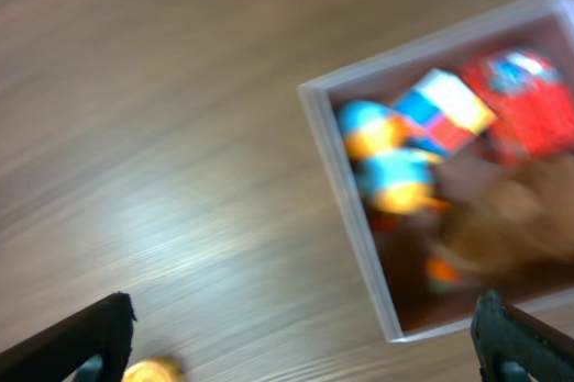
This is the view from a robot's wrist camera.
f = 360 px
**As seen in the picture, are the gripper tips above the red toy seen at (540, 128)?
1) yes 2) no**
2

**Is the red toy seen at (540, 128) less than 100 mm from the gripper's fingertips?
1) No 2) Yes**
1

